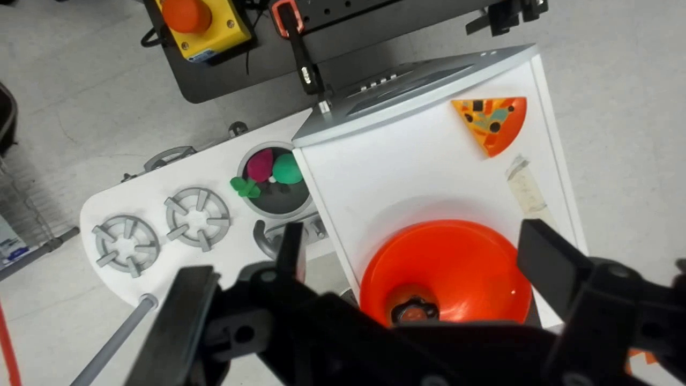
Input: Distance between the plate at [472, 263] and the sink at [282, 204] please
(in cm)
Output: 49.3 cm
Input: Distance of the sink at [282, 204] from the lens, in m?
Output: 0.841 m
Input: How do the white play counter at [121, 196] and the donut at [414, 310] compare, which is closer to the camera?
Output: the donut
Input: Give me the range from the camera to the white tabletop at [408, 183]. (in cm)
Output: 41.2 cm
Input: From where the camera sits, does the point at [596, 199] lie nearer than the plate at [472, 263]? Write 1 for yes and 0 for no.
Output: 0
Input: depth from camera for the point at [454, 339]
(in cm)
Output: 9.1 cm
